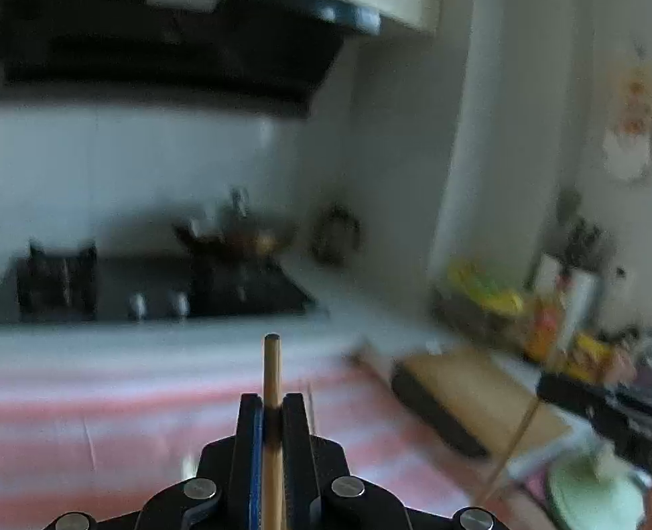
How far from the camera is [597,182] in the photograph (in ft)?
3.00

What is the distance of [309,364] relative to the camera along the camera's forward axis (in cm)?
81.0

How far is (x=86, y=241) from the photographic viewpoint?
3.430 feet

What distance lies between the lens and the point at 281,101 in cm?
111.3

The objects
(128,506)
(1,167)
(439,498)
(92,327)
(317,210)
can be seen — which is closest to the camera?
(128,506)

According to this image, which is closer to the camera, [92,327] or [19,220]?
[92,327]

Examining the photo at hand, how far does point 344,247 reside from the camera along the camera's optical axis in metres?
1.31

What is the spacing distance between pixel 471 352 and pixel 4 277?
109.2 cm

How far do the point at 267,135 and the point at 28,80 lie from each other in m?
0.72

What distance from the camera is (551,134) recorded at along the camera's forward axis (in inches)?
35.14

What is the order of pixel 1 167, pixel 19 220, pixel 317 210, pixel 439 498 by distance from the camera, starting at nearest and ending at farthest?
pixel 439 498 < pixel 1 167 < pixel 19 220 < pixel 317 210

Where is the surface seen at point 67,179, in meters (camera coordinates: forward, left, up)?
(0.967, 0.702, 0.255)

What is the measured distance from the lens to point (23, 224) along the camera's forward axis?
0.93 m

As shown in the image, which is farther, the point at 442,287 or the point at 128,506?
the point at 442,287

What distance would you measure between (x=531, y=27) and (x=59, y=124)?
130.2 cm

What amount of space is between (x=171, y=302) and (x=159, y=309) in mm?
31

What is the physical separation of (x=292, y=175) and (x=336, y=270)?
1.098ft

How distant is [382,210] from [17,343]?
979 millimetres

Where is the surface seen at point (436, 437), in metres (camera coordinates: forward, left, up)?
(0.657, -0.199, -0.293)

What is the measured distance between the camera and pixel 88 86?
845mm

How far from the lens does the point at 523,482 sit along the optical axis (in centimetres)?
49.6

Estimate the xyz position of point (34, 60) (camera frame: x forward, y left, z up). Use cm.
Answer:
(71.6, 66.3, 51.3)

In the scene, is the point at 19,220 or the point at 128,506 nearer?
the point at 128,506
